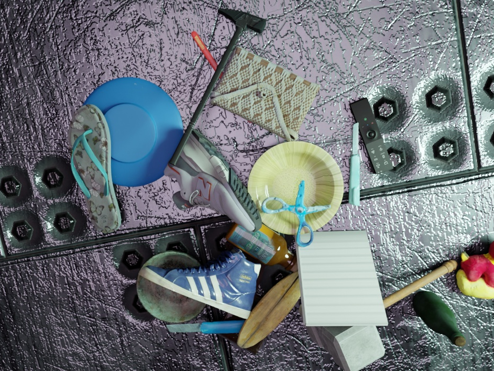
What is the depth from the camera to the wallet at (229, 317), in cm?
102.3
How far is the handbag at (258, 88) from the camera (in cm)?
92.1
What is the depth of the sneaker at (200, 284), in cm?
94.2
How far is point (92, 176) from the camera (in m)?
0.95
